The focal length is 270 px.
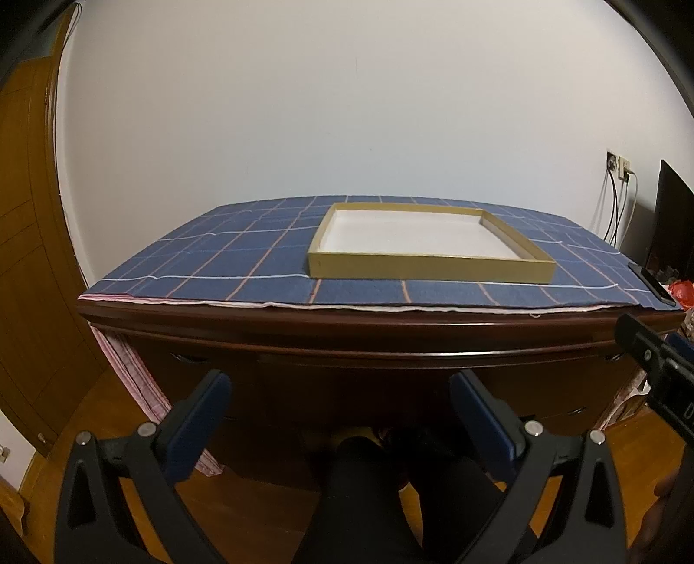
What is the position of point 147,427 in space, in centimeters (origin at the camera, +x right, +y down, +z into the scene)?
(-6.0, 4.1, 6.1)

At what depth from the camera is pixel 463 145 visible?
0.578 metres

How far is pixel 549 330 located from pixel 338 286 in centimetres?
23.4

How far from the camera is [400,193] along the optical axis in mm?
663

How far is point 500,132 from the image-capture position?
0.544m

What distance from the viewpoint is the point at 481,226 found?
0.450 meters

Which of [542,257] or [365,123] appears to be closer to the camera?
[542,257]

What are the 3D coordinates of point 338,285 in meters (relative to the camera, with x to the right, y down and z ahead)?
(-0.001, -0.012, 0.271)

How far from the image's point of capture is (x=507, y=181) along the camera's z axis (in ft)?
2.033

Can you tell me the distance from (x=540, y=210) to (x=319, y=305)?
0.845 m

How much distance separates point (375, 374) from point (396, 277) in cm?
10.8

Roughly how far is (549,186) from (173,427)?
100.1 centimetres

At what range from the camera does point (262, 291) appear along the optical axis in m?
0.267

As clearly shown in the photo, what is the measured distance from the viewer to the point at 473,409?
83 millimetres

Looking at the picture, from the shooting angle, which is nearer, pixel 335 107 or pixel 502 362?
pixel 502 362

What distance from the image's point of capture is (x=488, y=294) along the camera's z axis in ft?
0.802

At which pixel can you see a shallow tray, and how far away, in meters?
(430, 271), 0.267 meters

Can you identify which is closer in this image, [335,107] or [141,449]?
[141,449]
